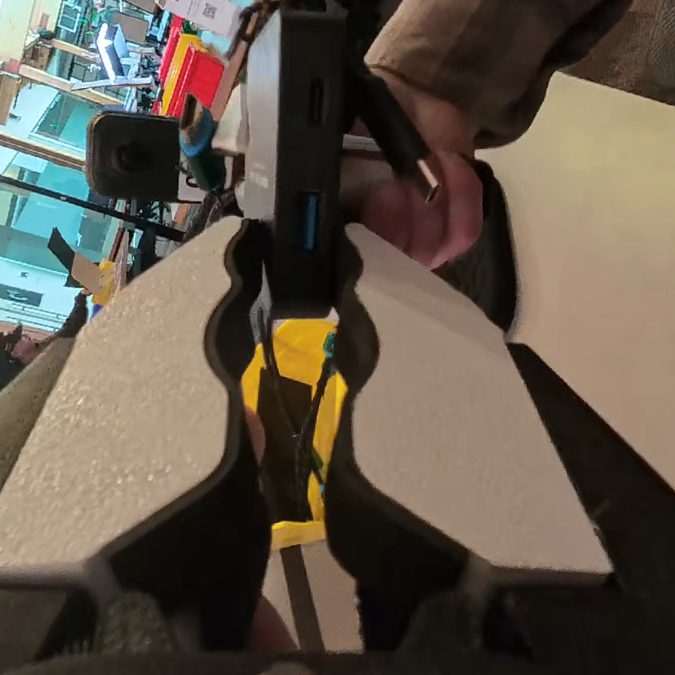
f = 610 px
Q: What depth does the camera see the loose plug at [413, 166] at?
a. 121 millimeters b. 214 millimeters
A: a
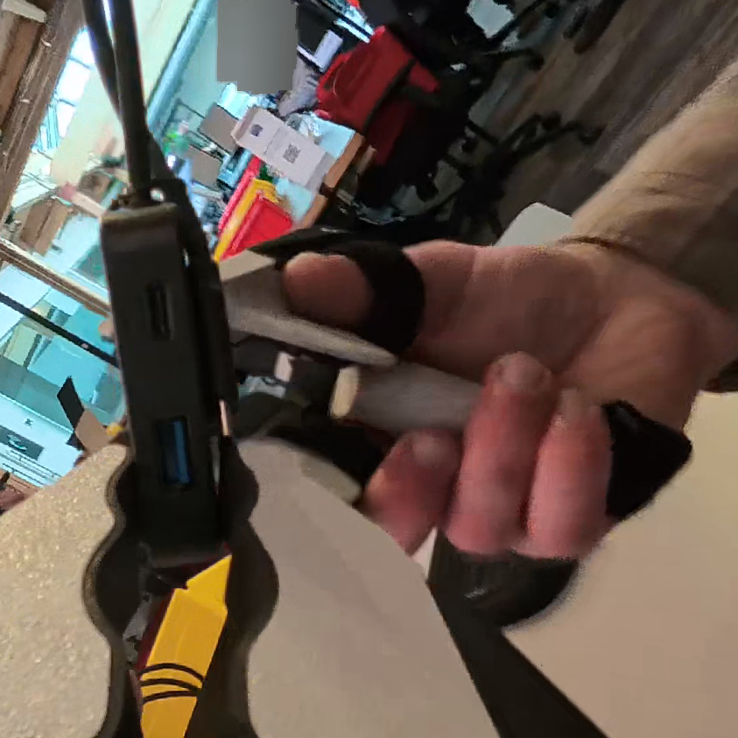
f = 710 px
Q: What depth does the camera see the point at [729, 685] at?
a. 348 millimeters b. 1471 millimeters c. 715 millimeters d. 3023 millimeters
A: a
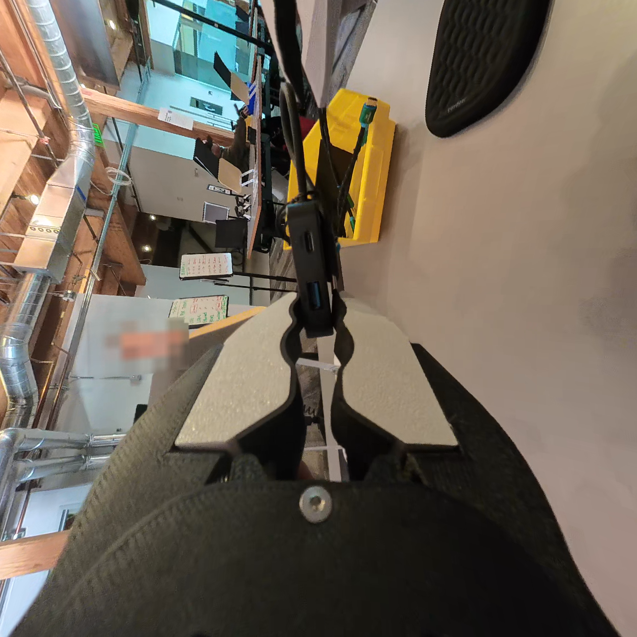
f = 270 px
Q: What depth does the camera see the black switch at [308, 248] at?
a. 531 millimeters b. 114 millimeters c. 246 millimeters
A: b
